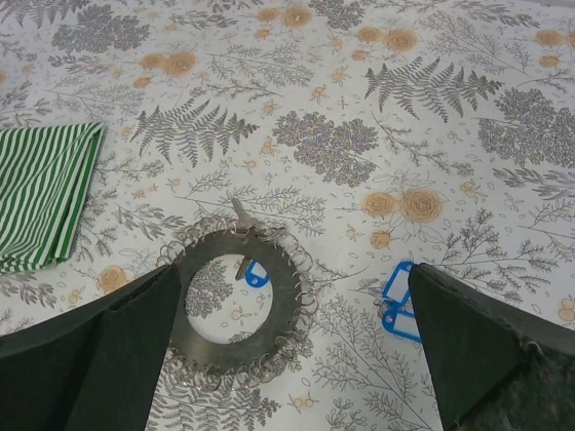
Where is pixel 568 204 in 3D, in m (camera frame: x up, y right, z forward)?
(0.011, 0.273, 0.380)

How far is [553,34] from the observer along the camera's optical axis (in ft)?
1.573

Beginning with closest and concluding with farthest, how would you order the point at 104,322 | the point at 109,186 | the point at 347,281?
the point at 104,322, the point at 347,281, the point at 109,186

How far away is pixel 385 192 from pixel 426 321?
0.293m

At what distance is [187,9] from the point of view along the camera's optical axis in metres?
0.593

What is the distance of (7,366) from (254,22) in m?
0.577

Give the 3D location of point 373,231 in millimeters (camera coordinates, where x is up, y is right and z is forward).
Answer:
(-16, 85, 395)

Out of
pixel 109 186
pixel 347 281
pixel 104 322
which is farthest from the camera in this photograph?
pixel 109 186

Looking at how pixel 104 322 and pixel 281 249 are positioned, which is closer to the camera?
pixel 104 322

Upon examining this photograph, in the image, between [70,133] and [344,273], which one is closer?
[344,273]

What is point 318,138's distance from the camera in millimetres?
456

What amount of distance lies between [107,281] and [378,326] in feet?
0.892

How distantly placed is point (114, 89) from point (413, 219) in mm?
417

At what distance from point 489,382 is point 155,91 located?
525mm

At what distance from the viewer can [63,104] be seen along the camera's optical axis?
0.537 meters

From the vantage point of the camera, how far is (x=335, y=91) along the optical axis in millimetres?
483

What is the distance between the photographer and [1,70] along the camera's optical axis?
1.925ft

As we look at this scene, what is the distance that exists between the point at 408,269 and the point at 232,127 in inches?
10.17

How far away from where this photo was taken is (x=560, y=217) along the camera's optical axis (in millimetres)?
376

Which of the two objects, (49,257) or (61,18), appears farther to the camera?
(61,18)

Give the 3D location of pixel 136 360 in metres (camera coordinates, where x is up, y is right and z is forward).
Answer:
(-0.040, -0.041, 0.110)

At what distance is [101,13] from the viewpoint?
616mm

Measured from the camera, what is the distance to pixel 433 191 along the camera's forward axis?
0.406 meters
